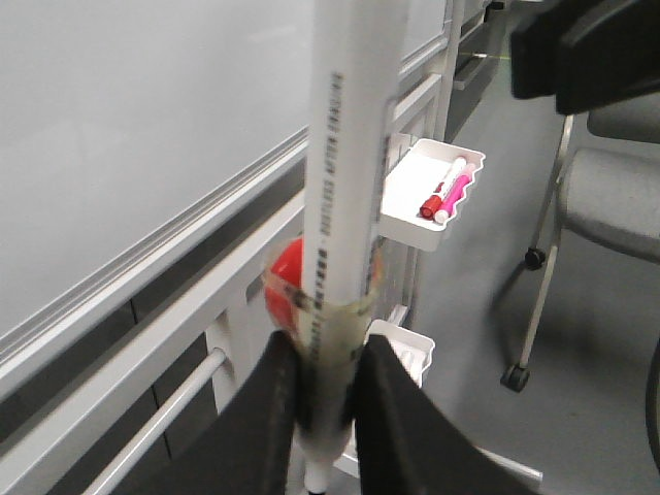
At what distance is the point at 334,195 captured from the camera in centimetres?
9.1

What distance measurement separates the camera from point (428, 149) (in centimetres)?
65.4

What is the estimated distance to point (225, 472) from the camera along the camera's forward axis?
0.065 meters

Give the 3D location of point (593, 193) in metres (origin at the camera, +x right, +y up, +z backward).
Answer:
(0.551, 0.069, -1.075)

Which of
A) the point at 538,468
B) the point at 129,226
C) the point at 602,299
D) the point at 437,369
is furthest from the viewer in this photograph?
the point at 602,299

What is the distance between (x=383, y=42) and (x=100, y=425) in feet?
0.694

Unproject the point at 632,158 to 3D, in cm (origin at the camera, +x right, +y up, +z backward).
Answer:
(71.7, 16.2, -121.9)

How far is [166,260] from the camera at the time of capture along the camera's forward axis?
23.5 centimetres

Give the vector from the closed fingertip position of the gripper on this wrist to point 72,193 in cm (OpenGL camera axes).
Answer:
(-9.4, 4.5, -7.2)

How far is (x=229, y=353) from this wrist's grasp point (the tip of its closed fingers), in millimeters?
212

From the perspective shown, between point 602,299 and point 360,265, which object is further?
point 602,299

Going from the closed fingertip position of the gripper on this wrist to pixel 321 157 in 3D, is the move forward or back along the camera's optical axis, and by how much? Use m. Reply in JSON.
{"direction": "back", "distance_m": 0.027}

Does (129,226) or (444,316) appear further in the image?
(444,316)

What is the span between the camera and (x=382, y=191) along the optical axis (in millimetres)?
96

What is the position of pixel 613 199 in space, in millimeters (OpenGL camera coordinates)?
(578, 55, -1051)

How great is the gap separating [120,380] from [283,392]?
0.169m

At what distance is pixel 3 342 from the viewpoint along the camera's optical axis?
6.94 inches

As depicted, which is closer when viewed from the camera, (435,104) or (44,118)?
(44,118)

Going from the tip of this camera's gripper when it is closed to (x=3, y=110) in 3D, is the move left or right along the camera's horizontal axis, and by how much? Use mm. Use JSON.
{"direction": "left", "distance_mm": 101}

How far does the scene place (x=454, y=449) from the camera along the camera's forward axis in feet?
0.238

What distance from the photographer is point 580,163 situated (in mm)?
1192

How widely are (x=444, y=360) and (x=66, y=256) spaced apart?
1.131 meters

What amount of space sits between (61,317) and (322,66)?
0.162 meters

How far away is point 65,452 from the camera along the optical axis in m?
0.207

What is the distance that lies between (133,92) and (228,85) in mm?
63

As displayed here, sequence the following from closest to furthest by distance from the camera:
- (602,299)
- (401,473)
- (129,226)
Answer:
(401,473) < (129,226) < (602,299)

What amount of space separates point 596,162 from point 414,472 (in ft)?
4.260
